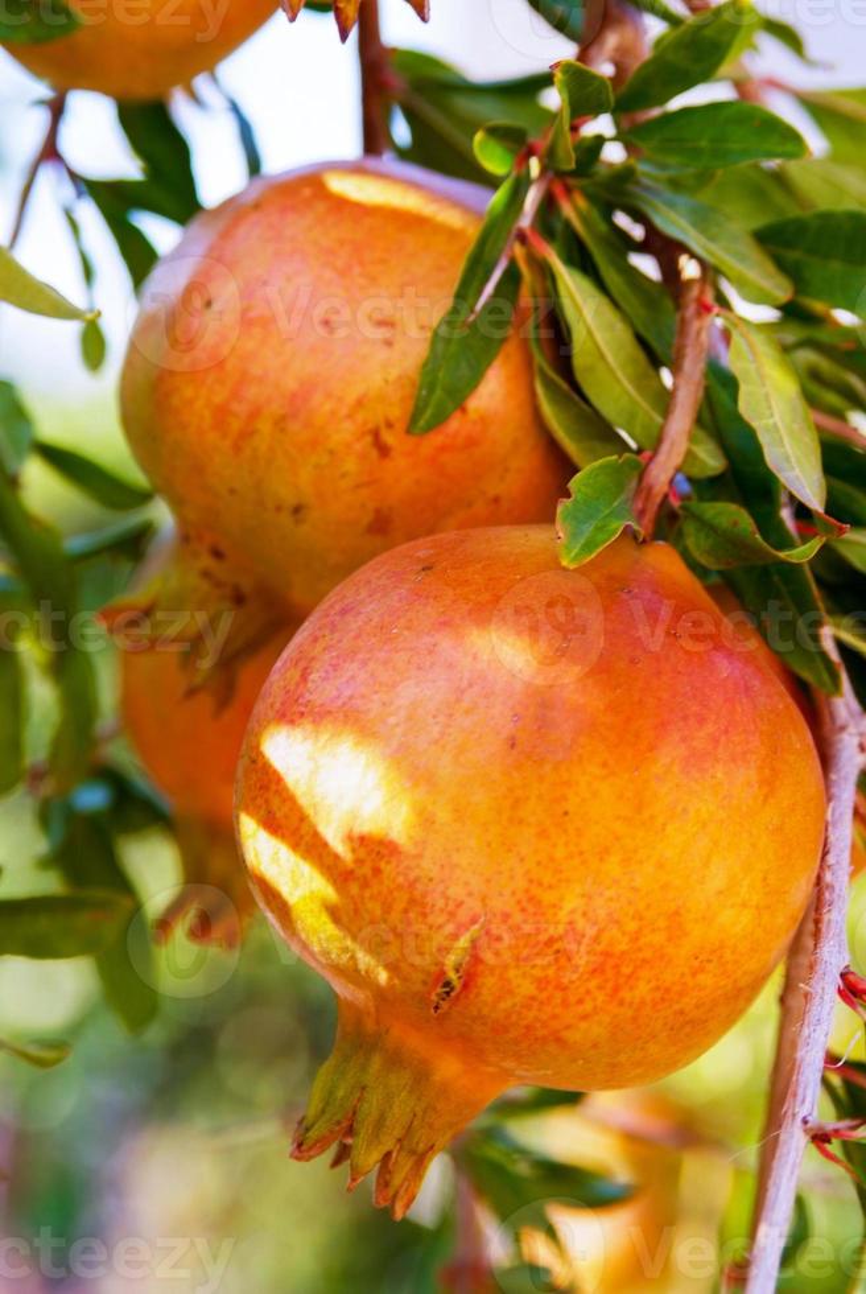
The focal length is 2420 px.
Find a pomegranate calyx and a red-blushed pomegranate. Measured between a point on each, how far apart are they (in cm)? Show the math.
Pomegranate calyx: pixel (390, 1105), depth ≈ 34.7 cm
Red-blushed pomegranate: pixel (522, 832), depth ≈ 32.2 cm
Gap in the image plane ≈ 4.5 cm
Depth gap = 34.7 - 32.2 = 2.5 cm
Total distance = sqrt(gap in the image plane^2 + depth gap^2) = sqrt(4.5^2 + 2.5^2) = 5.1 cm
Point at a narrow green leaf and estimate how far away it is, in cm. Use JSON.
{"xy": [465, 326], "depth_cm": 37.8}
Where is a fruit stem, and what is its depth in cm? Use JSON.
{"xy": [680, 398], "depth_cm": 36.6}
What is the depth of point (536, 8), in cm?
41.6
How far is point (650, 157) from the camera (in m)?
0.40
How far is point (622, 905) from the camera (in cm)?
32.5
